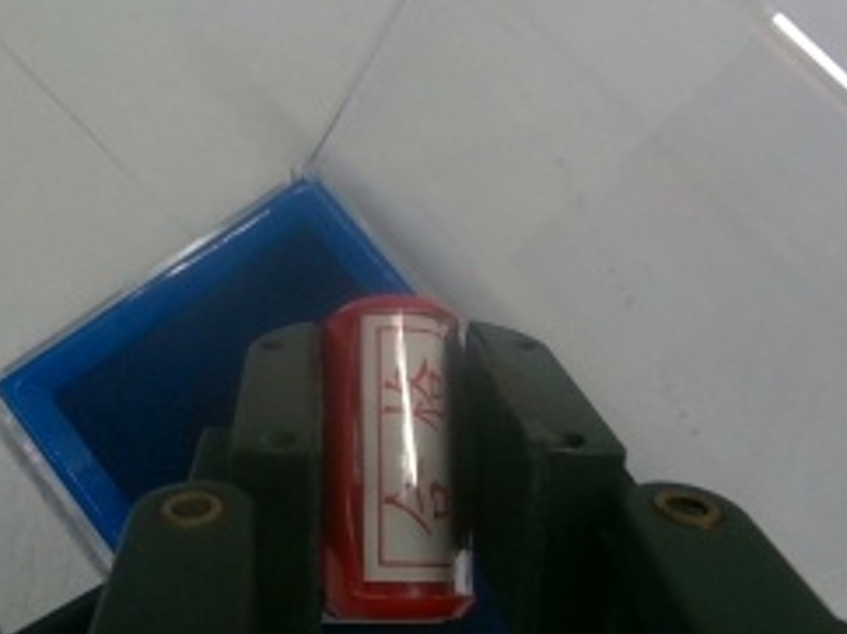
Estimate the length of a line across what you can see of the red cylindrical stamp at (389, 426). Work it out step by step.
Real size ≈ 3.7 cm
Opposite edges: (383, 299), (399, 618)
Size in the image = √((399 − 383)² + (618 − 299)²) = 319 px
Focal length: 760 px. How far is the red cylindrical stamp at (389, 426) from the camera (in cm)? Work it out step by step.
Depth = focal length × real size ÷ size in the image = 760 × 3.7 ÷ 319 = 8.8 cm
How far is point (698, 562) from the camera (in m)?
0.063
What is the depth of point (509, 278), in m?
0.190
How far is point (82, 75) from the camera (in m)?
0.195
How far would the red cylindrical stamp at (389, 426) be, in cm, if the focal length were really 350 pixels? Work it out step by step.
Depth = focal length × real size ÷ size in the image = 350 × 3.7 ÷ 319 = 4.1 cm
